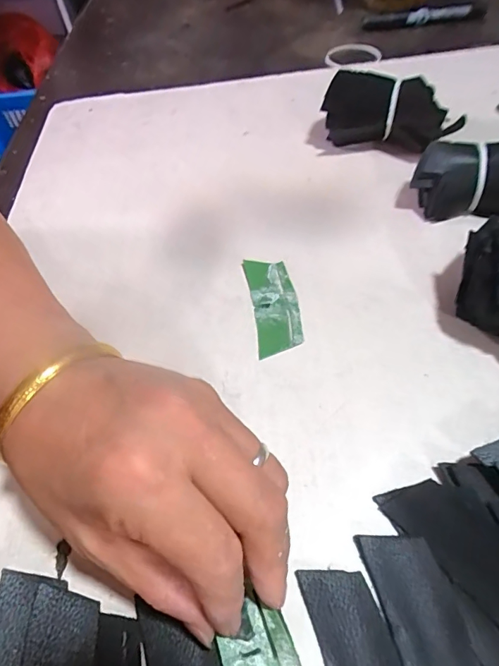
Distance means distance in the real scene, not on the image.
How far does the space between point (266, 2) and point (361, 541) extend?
65.3 cm

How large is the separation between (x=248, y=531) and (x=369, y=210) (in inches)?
9.70

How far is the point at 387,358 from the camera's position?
250 mm

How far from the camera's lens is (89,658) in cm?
17.6

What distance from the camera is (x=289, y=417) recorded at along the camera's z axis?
233 millimetres

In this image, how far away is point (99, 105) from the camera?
45.2 centimetres

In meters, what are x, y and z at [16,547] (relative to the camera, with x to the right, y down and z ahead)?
(-0.105, 0.097, 0.205)

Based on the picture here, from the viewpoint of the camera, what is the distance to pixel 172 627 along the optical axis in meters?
0.18

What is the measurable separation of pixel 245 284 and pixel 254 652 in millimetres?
192

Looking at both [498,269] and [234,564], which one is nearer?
[234,564]

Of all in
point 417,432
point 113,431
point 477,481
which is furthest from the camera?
point 417,432

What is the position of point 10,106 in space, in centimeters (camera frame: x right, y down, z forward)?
(-69.7, -66.0, 132.5)

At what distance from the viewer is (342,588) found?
0.18 m

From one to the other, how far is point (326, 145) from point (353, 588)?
12.48 inches

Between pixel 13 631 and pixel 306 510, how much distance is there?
0.13 meters

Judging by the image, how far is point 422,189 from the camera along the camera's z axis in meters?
0.30

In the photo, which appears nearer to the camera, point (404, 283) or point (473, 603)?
point (473, 603)

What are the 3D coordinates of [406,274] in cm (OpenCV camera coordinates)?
(9.8, -3.7, 28.2)

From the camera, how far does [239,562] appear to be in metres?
0.15

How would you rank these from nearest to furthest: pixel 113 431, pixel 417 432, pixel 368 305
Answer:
pixel 113 431, pixel 417 432, pixel 368 305

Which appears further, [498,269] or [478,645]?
[498,269]

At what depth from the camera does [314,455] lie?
22.0 centimetres

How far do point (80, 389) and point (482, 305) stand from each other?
0.19 metres
